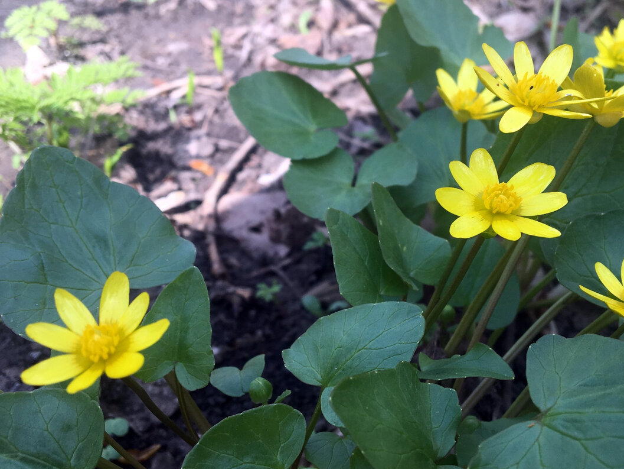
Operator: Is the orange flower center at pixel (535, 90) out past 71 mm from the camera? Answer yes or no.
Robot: yes
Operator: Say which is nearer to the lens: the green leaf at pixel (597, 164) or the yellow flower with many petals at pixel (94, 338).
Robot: yellow flower with many petals
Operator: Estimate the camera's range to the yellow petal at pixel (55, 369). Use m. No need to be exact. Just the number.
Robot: 0.12
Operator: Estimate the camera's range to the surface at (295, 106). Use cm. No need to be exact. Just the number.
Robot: 23
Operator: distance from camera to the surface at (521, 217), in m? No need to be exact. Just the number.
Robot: 0.14
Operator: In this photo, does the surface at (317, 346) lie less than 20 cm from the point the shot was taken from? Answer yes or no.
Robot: yes
